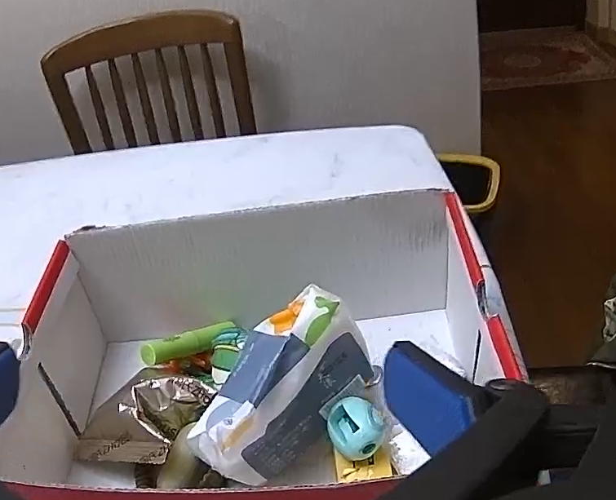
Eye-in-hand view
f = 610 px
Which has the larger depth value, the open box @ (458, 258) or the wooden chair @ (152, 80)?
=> wooden chair
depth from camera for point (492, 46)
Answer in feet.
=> 9.2
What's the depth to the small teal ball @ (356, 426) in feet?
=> 1.1
